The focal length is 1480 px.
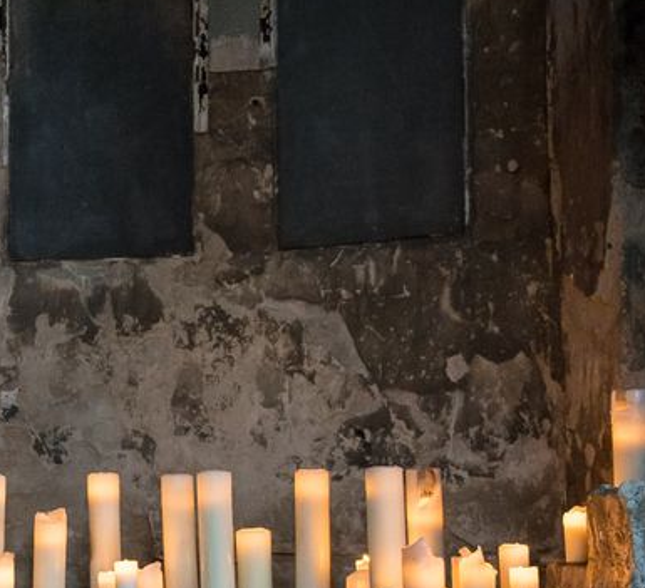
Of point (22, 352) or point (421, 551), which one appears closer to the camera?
point (421, 551)

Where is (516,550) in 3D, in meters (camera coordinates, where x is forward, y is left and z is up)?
(3.61, -0.47, -0.62)

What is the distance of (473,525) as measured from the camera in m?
4.79

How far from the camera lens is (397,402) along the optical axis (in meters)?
4.94

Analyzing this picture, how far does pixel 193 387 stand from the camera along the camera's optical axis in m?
5.16

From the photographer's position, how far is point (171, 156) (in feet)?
17.5

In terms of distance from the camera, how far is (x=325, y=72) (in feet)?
17.1

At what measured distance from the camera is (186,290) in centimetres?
522

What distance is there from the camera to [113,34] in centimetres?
541

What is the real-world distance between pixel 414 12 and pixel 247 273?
1.04 metres

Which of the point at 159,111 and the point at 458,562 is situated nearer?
the point at 458,562

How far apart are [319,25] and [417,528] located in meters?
1.98

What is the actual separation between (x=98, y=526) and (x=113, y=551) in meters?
0.09

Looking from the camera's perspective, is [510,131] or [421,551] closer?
[421,551]

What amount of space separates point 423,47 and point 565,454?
1.45 metres

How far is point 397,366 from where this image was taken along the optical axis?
4948 mm

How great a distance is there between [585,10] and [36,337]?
7.08 ft

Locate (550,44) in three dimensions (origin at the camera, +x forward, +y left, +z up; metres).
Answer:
(4.79, -0.71, 0.78)

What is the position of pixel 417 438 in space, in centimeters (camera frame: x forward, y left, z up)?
(490, -31, -47)

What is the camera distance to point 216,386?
5146mm

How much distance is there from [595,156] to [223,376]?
1.54 meters
